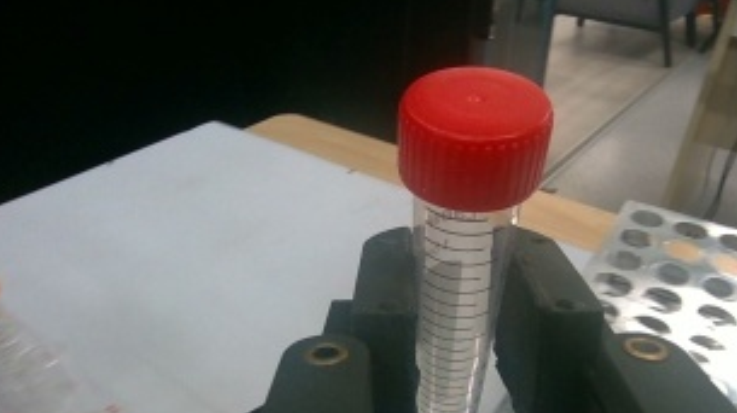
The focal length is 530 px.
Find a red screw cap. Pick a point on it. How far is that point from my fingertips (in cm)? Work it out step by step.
Where the fingertips would meet: at (459, 308), depth ≈ 11.2 cm
Red screw cap: at (477, 112), depth ≈ 6.0 cm
Ahead = object depth - fingertip depth = 6.0 - 11.2 = -5.2 cm
Right of the fingertips ≈ -0.2 cm
Down from the fingertips ≈ -2.5 cm
Distance = sqrt(ahead^2 + right^2 + down^2) = sqrt((-5.2)^2 + (-0.2)^2 + (-2.5)^2) = 5.8 cm
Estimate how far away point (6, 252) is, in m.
0.388
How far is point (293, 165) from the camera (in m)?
0.503
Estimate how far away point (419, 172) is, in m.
0.062
